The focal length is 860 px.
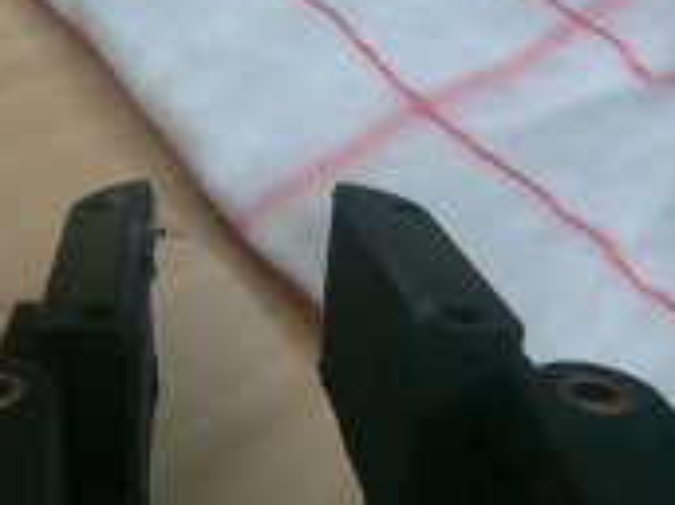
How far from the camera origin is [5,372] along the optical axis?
0.229ft

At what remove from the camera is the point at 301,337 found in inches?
5.67

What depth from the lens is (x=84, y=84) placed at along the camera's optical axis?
0.162 metres

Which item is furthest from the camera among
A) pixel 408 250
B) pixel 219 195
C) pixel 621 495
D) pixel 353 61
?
pixel 353 61

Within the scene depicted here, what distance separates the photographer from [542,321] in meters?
0.155

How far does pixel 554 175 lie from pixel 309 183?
0.048 m

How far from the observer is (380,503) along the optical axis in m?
0.086

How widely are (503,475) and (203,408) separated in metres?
0.065

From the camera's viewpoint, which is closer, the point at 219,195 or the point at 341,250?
the point at 341,250

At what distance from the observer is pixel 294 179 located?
0.159 m

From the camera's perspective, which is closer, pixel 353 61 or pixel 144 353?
pixel 144 353

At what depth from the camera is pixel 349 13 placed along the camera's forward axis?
188 millimetres

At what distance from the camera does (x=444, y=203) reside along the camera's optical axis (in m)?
0.165

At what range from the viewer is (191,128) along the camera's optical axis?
15.9 centimetres

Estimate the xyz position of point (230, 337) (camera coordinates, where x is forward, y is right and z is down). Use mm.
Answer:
(141, -18, 14)

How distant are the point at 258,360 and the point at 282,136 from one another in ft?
0.154

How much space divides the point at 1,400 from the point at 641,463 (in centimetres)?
4.9

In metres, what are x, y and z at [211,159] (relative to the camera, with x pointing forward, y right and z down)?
(0.157, -0.024, -0.017)

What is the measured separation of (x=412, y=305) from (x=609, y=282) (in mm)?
93

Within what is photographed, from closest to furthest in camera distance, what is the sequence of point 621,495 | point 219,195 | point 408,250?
1. point 621,495
2. point 408,250
3. point 219,195

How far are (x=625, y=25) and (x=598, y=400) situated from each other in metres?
0.146

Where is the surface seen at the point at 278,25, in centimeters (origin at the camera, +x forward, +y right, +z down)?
(18.1, -1.3, -4.8)

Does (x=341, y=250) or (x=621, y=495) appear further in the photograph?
(x=341, y=250)
